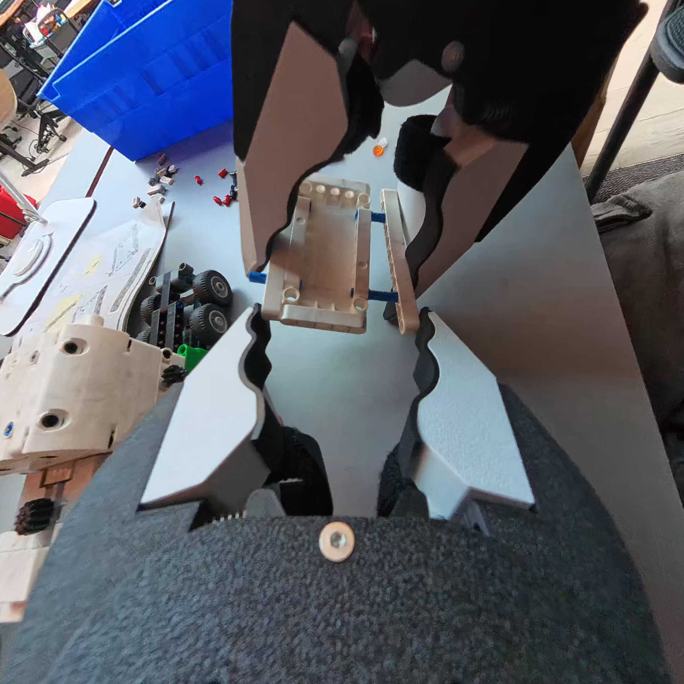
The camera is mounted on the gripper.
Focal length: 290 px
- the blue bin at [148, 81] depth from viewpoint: 31.5 centimetres
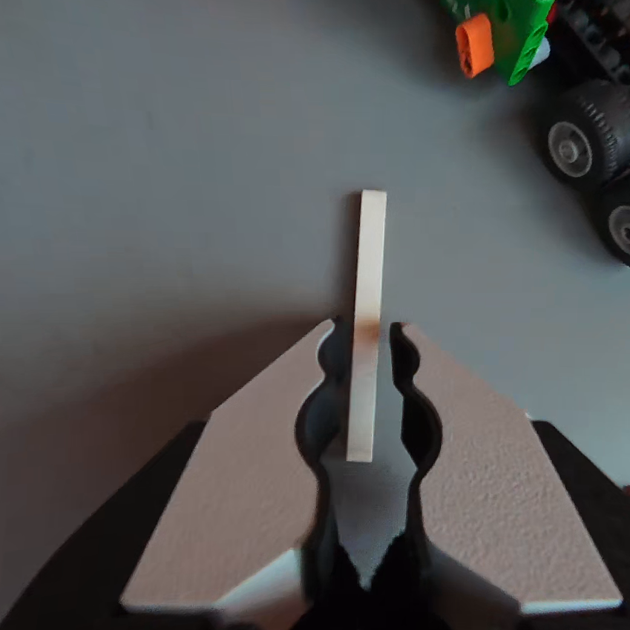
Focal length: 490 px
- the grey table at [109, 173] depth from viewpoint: 18.0 centimetres
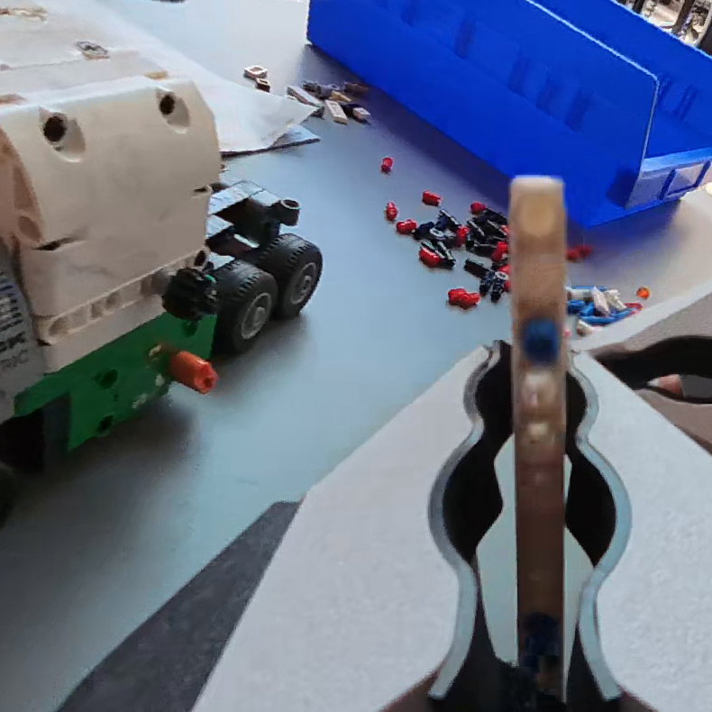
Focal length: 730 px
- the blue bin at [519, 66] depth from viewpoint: 46.5 centimetres
